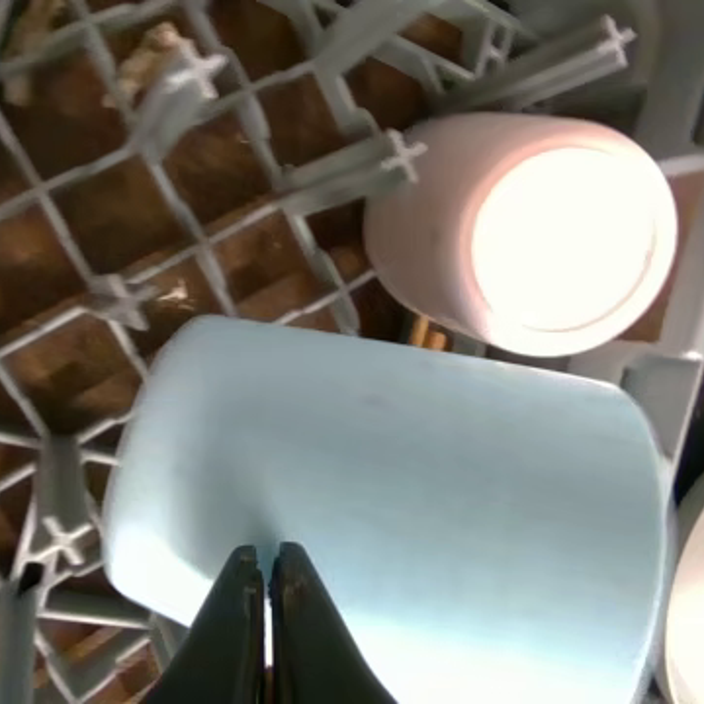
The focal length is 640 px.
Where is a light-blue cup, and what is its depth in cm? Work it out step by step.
Position in the image: (452, 470)
Edge pixels: (112, 475), (665, 569)
Size in the image = sqrt((665 - 112)^2 + (569 - 475)^2) = 561 px
True size ≈ 9.3 cm
Depth = focal length * true size / size in the image = 640 * 9.3 / 561 = 10.6 cm
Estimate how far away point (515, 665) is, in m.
0.097
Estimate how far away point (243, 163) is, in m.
0.232
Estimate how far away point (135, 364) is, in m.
0.221
